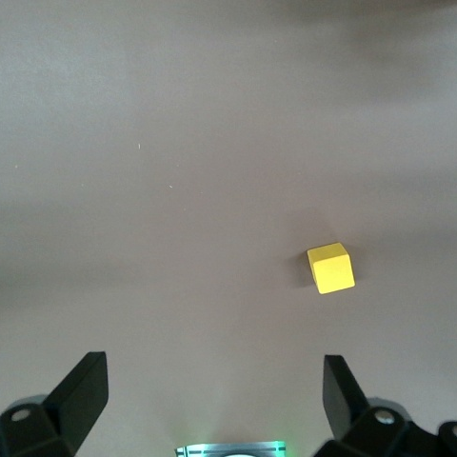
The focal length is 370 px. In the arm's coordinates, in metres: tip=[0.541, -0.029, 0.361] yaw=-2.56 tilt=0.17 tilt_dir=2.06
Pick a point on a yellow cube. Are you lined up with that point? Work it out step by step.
Yellow cube: at (330, 261)
Where the gripper would land: (236, 199)
Gap right in the picture ≈ 0.125 m
Gap up in the picture ≈ -0.075 m
Picture right, in the arm's axes = (cos(yaw), sin(yaw)) = (cos(-2.56), sin(-2.56)) = (-0.836, -0.549)
Picture up, in the arm's axes = (-sin(yaw), cos(yaw)) = (0.549, -0.836)
Move = gap right × picture right + gap up × picture up = 0.125 × (-0.836, -0.549) + (-0.075) × (0.549, -0.836) = (-0.146, -0.006) m
Target = tip + move = (0.541, -0.029) + (-0.146, -0.006) = (0.395, -0.035) m
Distance to move = √((-0.146)² + (-0.006)²) = 0.146 m
Lined up (within 0.02 m)? 0.146 ≥ 0.02, so no
